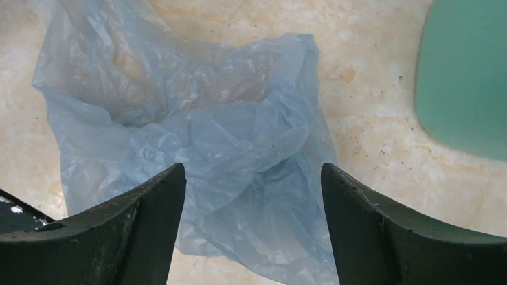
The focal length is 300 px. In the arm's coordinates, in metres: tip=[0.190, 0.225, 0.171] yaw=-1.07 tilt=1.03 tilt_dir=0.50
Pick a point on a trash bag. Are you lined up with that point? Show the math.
Trash bag: at (162, 100)
Spot straight below the gripper: (253, 169)
Offset right in the picture ≈ -0.094 m
Offset up in the picture ≈ 0.071 m
Picture right, in the arm's axes = (cos(yaw), sin(yaw)) = (cos(-1.07), sin(-1.07)) = (0.480, -0.877)
Picture up, in the arm's axes = (-sin(yaw), cos(yaw)) = (0.877, 0.480)
Move = offset right * picture right + offset up * picture up = -0.094 * (0.480, -0.877) + 0.071 * (0.877, 0.480) = (0.017, 0.117) m
Target = tip + move = (0.190, 0.225) + (0.017, 0.117) = (0.207, 0.342) m
Length of the move = sqrt(0.017^2 + 0.117^2) = 0.118 m
Lined up (within 0.02 m)? 0.118 >= 0.02, so no
